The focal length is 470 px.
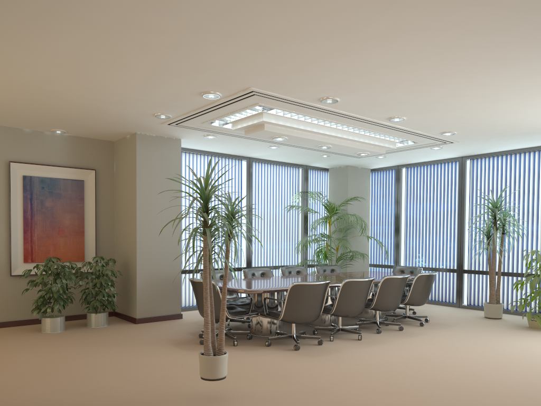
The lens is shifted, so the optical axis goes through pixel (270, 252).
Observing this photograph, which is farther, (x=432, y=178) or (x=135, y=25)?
(x=432, y=178)

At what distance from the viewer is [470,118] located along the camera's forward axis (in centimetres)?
635

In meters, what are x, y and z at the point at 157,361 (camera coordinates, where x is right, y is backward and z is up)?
(-1.27, -5.21, -1.22)

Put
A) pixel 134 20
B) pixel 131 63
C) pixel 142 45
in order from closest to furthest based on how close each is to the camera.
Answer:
pixel 134 20, pixel 142 45, pixel 131 63

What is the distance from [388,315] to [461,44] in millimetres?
4871

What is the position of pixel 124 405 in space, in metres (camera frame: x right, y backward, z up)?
(-1.21, -3.85, -1.27)

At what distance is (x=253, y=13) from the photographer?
3.42 m

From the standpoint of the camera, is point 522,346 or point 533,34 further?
point 522,346

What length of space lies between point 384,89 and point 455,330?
3928mm

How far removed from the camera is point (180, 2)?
328 centimetres

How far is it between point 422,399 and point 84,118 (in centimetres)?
561

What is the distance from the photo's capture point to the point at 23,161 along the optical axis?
718cm

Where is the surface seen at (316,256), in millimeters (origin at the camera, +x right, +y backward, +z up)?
(995, -10146, -88)

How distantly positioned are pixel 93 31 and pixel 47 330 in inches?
178

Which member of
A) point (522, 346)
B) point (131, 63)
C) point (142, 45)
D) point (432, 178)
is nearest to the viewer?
point (142, 45)

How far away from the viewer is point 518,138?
7.59 meters

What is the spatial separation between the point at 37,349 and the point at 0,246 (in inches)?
86.3

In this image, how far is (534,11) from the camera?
3361 mm

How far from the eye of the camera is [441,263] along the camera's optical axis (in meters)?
9.83

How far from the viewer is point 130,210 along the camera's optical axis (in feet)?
24.8

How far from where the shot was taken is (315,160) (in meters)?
9.91

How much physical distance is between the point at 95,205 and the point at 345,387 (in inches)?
215

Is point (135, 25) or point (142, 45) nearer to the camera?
point (135, 25)
